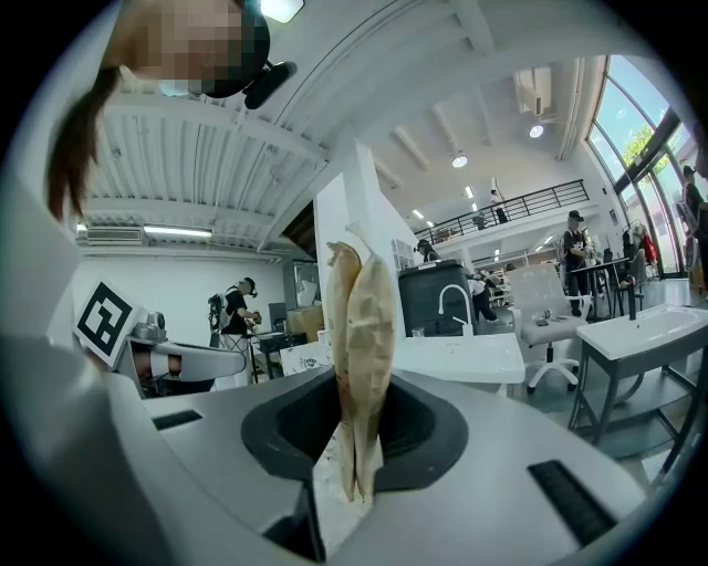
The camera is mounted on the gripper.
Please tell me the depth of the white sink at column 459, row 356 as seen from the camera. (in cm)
70.4 cm

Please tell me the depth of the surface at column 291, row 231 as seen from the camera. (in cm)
316.7 cm

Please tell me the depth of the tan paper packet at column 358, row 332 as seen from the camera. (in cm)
7.4 cm

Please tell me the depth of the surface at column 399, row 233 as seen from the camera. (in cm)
325.5 cm

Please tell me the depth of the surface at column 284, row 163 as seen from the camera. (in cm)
175.0 cm

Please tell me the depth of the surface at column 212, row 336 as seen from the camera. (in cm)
159.3 cm

